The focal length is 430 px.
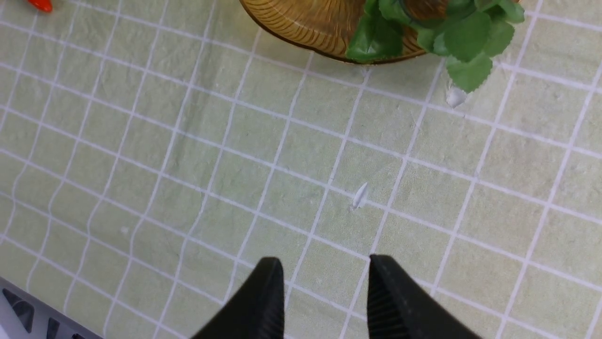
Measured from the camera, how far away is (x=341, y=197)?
0.324m

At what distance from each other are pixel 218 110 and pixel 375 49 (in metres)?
0.144

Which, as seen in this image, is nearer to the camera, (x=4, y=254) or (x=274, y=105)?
(x=274, y=105)

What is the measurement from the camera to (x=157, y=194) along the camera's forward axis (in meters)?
0.374

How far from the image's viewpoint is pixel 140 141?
15.02 inches

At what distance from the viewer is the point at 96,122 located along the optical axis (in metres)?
0.398

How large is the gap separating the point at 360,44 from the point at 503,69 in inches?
3.96

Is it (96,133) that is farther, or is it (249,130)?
(96,133)

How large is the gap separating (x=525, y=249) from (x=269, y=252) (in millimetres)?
184

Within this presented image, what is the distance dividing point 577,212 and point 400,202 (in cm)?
11.3

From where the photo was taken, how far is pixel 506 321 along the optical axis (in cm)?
28.6

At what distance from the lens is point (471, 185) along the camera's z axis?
0.298m

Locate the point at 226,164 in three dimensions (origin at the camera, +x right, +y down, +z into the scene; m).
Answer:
(-0.069, -0.011, 0.355)

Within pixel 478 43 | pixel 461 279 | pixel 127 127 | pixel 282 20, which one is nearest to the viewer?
pixel 478 43

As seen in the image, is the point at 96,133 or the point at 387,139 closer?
the point at 387,139

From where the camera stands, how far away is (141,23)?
0.387 m

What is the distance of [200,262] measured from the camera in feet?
1.172

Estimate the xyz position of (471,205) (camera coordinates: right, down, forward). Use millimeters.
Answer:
(112, 20, 297)

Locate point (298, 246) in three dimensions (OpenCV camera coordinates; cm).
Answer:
(-0.9, 5.4, 33.2)

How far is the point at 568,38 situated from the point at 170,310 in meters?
0.364

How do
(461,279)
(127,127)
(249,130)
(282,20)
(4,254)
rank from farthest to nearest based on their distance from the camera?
(4,254) > (127,127) > (249,130) > (282,20) > (461,279)

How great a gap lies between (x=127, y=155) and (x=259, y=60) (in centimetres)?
14.8

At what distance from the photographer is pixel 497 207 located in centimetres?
29.2
